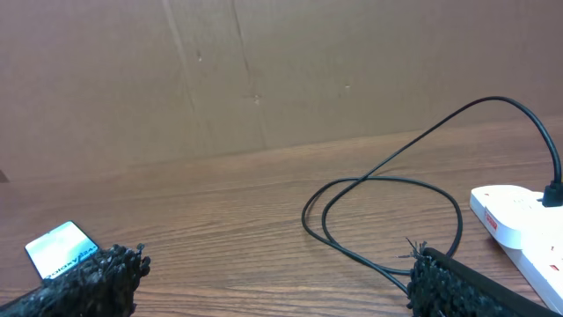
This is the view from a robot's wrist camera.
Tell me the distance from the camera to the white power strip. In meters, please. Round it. 0.25 m.
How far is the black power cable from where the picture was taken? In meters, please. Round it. 0.25 m.
